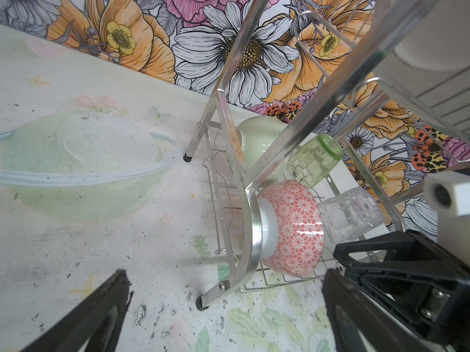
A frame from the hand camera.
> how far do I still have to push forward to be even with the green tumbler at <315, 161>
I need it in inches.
around 11 inches
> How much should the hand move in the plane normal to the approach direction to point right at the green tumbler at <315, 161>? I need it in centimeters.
right by 18 centimeters / down by 7 centimeters
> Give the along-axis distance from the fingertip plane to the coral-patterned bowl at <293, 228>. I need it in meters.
around 0.10 meters
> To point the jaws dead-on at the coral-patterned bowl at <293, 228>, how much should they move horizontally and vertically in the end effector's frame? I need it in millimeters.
right by 73 millimeters / down by 58 millimeters
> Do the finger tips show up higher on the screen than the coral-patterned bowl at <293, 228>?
no
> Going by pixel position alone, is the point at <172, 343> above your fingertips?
no
